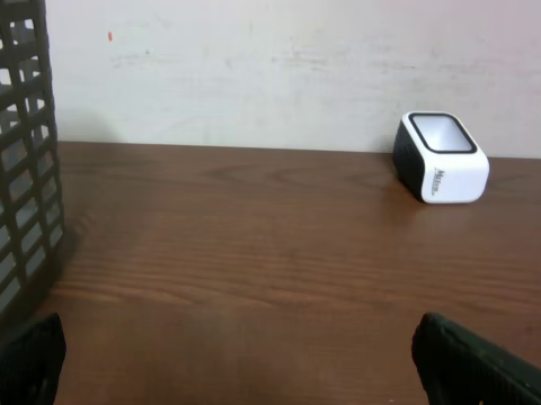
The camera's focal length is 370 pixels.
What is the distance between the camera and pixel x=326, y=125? 0.607 m.
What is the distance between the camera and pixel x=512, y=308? 0.346 m.
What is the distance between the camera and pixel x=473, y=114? 0.618 m.
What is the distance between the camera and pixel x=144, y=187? 0.480 m.
